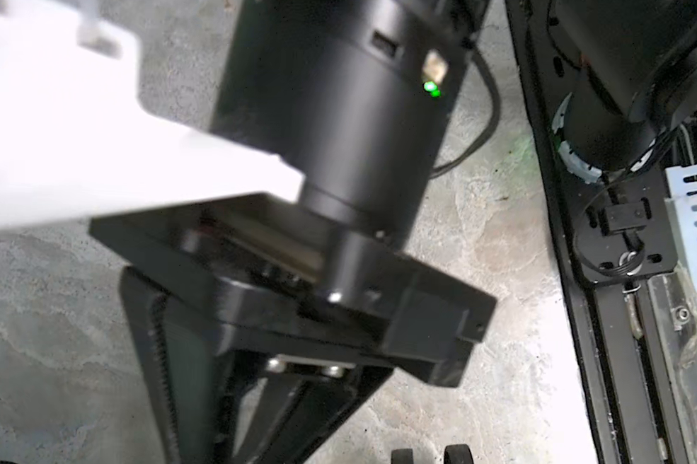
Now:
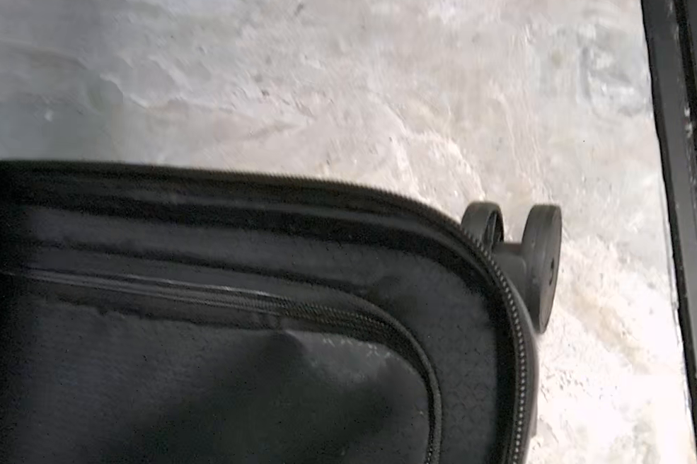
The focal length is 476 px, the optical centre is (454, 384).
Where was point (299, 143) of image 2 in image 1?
hidden
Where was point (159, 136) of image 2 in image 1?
[70, 408]
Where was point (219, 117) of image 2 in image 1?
hidden
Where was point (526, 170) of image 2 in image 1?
out of view
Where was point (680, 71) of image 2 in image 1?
[604, 391]
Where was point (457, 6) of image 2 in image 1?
hidden
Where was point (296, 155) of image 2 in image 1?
hidden
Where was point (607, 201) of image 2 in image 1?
out of view
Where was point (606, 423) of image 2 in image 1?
out of view
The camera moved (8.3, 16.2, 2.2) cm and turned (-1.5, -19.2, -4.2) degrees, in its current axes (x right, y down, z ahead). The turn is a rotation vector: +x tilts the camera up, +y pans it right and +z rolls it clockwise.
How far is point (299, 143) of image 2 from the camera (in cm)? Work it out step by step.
In image 1: hidden, so can't triangulate
Depth by eye ≈ 31.0 cm
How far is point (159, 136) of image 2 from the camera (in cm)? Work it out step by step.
In image 1: (70, 408)
Lens distortion: small, but non-square pixels can throw off triangulation
Depth by eye ≈ 34.8 cm
